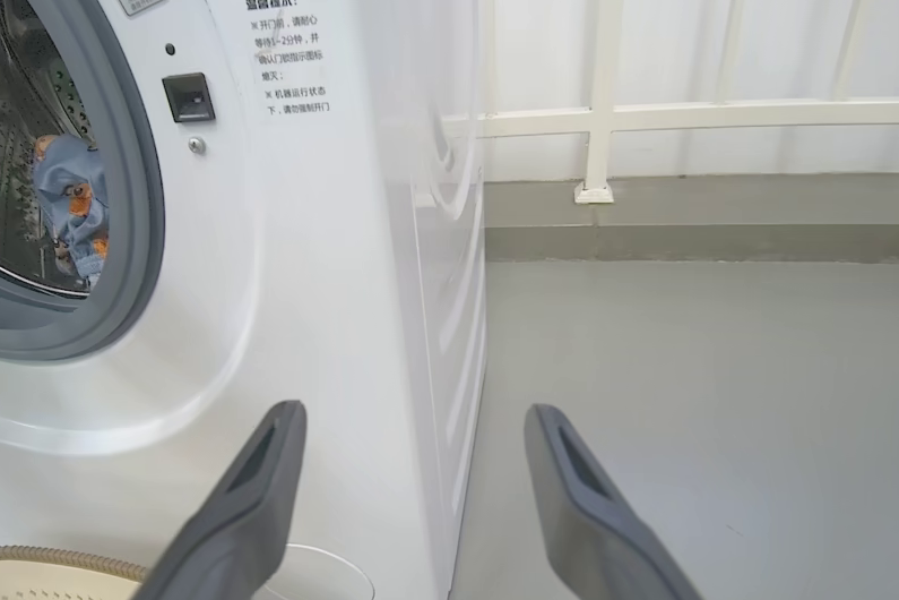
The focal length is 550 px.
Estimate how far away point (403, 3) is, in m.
0.256
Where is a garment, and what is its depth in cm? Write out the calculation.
Location: (69, 182)
Endpoints: (64, 135), (79, 276)
Apparent size = sqrt((79 - 64)**2 + (276 - 135)**2) = 142 px
True size ~ 11.6 cm
Distance = focal length * true size / apparent size = 550 * 11.6 / 142 = 44.9 cm
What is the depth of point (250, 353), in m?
0.321
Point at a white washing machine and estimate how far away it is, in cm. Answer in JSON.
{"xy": [40, 394], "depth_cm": 41.8}
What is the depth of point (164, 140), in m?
0.276
